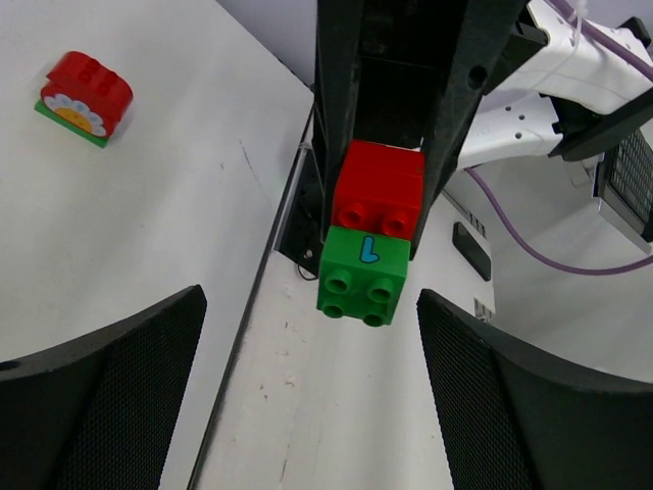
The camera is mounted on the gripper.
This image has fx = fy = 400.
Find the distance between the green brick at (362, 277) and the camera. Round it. That's 14 cm.
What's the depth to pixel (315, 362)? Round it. It's about 50 cm away.
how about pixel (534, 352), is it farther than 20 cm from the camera no
